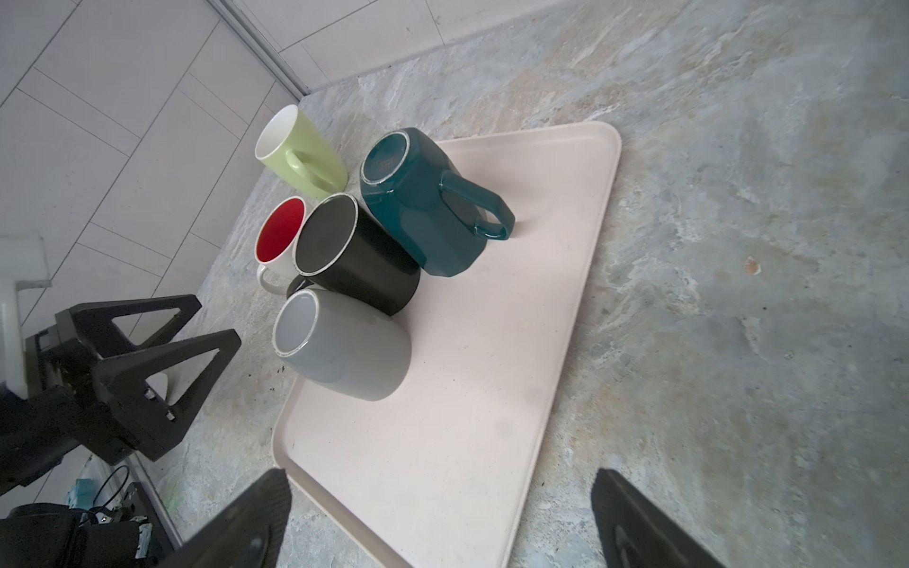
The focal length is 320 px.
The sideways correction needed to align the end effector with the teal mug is 0.016 m left.
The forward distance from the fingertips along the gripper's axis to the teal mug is 0.198 m.
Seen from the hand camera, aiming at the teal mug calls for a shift up.
